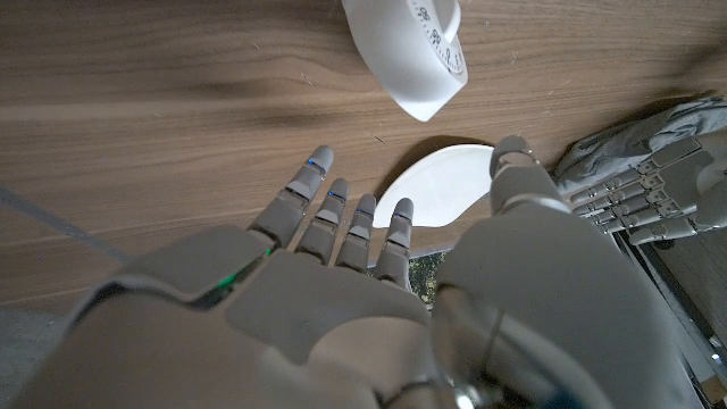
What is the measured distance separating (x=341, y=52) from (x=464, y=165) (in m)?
0.24

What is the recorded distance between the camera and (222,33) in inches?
7.15

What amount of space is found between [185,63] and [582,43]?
1.263ft

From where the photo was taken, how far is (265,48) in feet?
0.64

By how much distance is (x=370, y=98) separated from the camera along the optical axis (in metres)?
0.26

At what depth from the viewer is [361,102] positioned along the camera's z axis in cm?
26.2

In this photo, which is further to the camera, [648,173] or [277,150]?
[648,173]

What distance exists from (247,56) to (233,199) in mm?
182

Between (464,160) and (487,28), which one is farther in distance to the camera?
(464,160)

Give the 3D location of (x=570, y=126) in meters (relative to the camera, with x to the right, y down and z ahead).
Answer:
(0.328, -0.130, 0.410)

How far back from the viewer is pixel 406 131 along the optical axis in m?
0.32

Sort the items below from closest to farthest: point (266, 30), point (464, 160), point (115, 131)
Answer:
point (266, 30), point (115, 131), point (464, 160)

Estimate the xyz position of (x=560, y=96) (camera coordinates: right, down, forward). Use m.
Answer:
(0.259, -0.146, 0.341)

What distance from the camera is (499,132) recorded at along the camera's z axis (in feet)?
1.21

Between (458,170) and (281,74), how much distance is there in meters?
0.28

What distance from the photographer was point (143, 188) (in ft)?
0.90

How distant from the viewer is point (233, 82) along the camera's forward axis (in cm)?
21.0

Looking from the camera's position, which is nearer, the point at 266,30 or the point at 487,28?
the point at 266,30

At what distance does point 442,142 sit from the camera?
0.35 metres

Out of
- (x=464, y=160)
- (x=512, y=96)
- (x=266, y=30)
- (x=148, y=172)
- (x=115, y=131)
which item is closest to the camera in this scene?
(x=266, y=30)

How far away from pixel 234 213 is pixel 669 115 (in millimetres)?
624

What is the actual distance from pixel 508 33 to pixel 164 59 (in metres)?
0.29

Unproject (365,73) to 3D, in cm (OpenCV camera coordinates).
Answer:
(-0.2, -12.0, 23.6)
